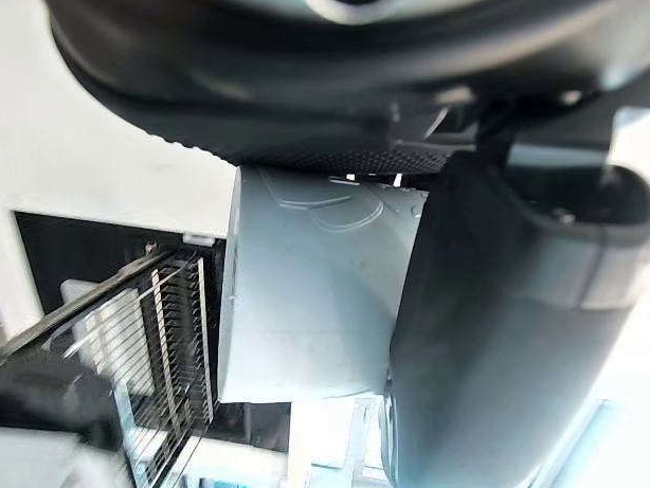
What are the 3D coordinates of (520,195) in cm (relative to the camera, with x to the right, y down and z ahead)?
(2.7, -0.7, 4.3)

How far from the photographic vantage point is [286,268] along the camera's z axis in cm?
7.3

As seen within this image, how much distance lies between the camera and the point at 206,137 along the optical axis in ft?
0.214

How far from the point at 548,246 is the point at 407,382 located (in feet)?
0.133

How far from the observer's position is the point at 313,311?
0.073 meters

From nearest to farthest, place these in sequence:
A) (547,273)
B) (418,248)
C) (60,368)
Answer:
(547,273) < (418,248) < (60,368)

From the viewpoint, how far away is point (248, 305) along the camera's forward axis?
0.070 meters

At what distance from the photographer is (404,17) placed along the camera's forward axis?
4.0cm

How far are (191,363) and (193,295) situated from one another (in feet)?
0.638

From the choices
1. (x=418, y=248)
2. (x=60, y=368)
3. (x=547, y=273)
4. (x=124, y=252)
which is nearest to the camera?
(x=547, y=273)

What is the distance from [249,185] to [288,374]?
1.83 inches

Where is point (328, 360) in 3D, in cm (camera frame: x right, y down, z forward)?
(0.1, 2.8, 7.3)

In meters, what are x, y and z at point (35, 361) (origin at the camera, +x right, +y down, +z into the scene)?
(-0.344, 0.140, 0.383)

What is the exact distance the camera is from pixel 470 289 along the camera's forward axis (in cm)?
4.7

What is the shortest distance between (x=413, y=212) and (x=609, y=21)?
0.181ft

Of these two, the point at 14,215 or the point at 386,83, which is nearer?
the point at 386,83

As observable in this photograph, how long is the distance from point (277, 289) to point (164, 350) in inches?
33.15

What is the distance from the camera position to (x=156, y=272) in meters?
0.693

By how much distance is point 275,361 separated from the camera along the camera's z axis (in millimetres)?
73

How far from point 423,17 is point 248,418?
0.947 m

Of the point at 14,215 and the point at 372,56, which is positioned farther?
the point at 14,215

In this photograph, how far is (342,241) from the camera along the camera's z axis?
0.255ft

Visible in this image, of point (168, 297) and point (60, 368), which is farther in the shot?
point (168, 297)
